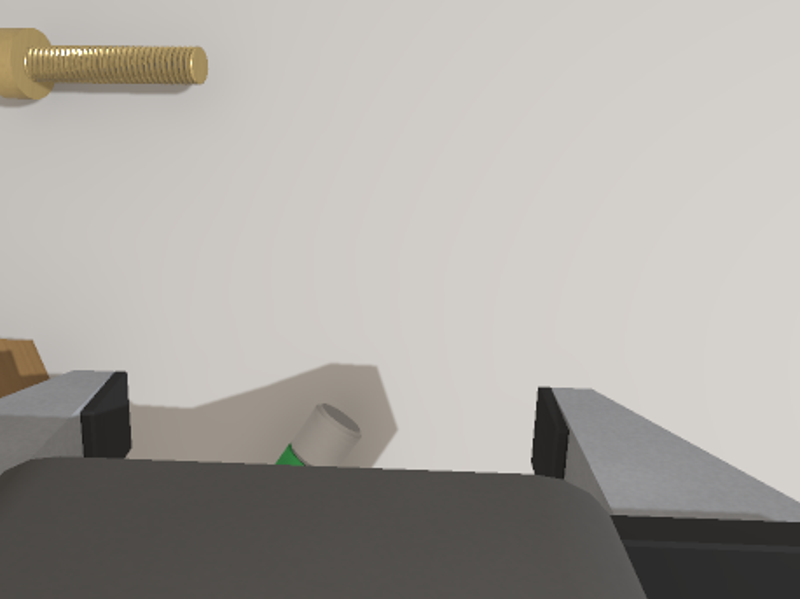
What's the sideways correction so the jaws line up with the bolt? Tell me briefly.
Best guess: 0.083m left.
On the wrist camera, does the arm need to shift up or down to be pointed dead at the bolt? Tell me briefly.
Go up to aim at the bolt.
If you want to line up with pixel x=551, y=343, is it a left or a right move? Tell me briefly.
Right, that's it.
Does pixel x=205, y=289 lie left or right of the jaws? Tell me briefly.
Left for pixel x=205, y=289.
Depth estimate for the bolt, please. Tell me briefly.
0.207m, roughly.
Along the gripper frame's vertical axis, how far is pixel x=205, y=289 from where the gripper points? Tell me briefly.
Looks like 0.004m up.
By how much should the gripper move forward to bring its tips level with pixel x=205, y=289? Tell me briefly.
0.062m.
